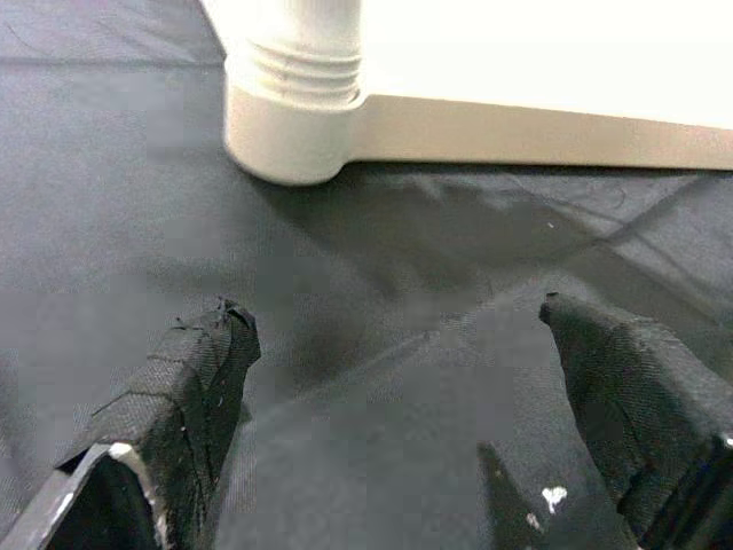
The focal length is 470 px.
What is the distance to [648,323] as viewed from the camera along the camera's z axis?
78 mm

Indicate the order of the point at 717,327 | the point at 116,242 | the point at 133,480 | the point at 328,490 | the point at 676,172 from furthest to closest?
the point at 676,172 → the point at 717,327 → the point at 116,242 → the point at 328,490 → the point at 133,480

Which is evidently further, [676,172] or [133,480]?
[676,172]

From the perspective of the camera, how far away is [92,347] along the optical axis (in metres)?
0.125

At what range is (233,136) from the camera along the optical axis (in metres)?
0.189

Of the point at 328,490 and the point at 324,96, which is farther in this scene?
the point at 324,96

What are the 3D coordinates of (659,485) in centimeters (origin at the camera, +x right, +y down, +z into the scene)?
(4.5, 3.3, 7.2)

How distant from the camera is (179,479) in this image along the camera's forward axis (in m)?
0.068

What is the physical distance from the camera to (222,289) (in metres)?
0.150

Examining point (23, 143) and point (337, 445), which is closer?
point (337, 445)

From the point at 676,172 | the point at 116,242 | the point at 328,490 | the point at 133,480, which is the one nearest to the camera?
the point at 133,480

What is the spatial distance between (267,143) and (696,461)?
164 mm

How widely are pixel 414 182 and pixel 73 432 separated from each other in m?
0.172

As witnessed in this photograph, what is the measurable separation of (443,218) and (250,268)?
97 mm

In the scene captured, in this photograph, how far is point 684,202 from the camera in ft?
0.989

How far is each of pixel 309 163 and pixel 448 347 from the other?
9.2 cm

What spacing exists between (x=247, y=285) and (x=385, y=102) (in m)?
0.096

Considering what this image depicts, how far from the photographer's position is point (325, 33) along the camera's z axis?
0.501 ft

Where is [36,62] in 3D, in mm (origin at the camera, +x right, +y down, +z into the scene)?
(-164, -103, 224)

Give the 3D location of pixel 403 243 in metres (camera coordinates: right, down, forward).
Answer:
(0.013, -0.013, 0.193)

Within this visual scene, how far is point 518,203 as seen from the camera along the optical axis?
9.60 inches

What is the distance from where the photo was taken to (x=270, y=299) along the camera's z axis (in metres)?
0.151
